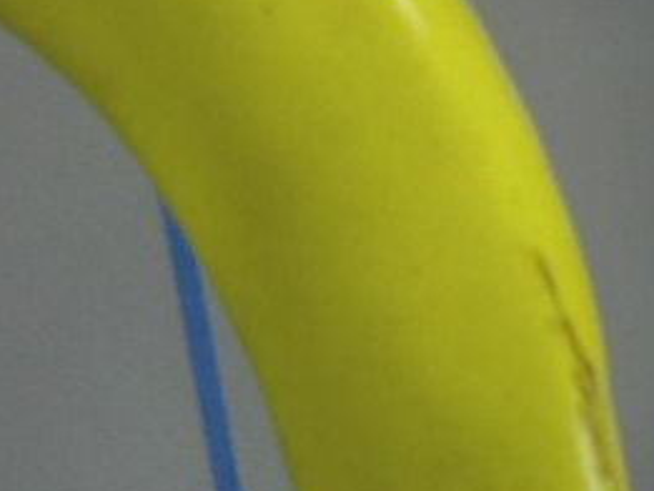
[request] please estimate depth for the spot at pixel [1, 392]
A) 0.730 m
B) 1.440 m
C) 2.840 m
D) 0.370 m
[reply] D
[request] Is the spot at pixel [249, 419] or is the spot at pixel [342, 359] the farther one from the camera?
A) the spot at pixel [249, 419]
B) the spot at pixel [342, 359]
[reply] A
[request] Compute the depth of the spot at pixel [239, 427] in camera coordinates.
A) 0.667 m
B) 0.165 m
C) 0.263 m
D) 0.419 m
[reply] D
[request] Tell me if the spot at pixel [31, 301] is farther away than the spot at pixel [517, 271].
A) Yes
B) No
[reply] A
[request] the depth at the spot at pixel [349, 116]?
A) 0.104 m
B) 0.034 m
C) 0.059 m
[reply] A
